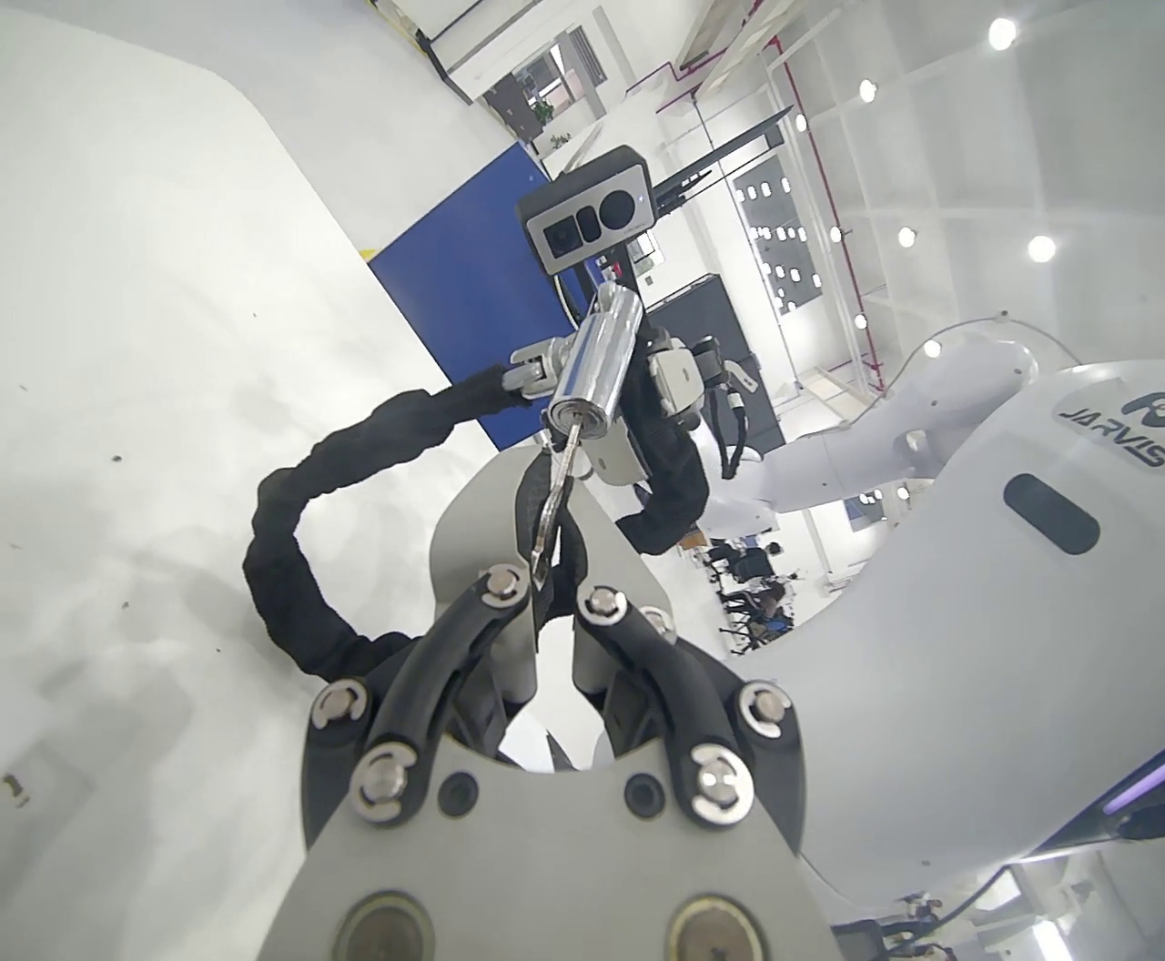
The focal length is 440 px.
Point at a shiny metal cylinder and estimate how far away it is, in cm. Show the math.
Pixel: (588, 391)
Edges: (570, 350), (626, 371)
Apparent size = sqrt((626 - 570)^2 + (371 - 350)^2) = 60 px
True size ≈ 1.8 cm
Distance = focal length * true size / apparent size = 440 * 1.8 / 60 = 13.2 cm
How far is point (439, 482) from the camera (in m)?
0.452
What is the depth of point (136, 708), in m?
0.170
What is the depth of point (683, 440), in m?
0.160
